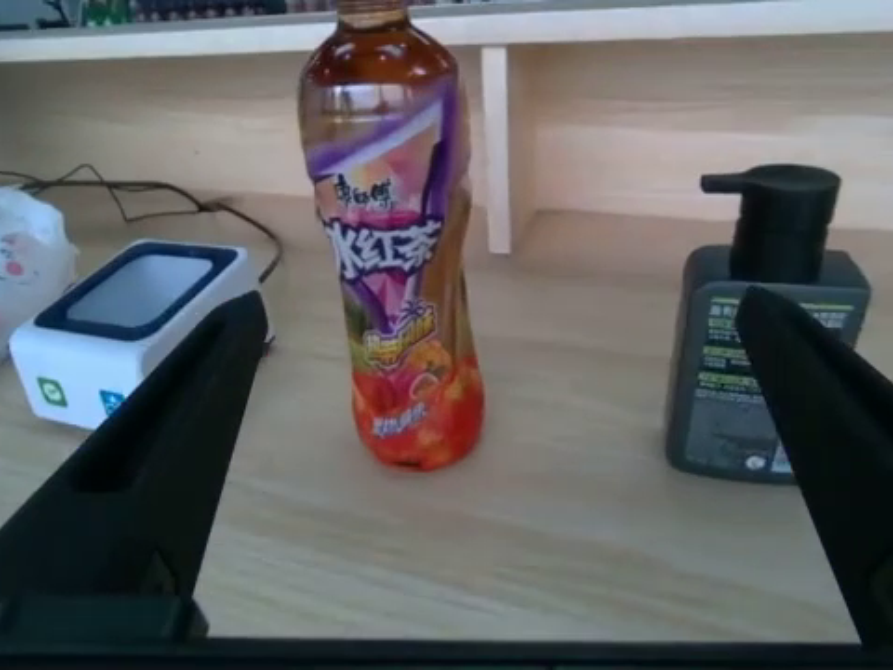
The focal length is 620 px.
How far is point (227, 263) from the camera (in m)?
0.355
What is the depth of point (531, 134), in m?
0.526
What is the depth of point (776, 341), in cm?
10.8
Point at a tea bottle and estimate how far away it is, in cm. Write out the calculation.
Pixel: (395, 224)
Edge pixels: (330, 240), (467, 227)
Size in the image = √((467 - 330)² + (240 - 227)²) = 138 px
Actual size ≈ 5.3 cm
Depth = focal length · actual size / size in the image = 620 · 5.3 / 138 = 23.8 cm
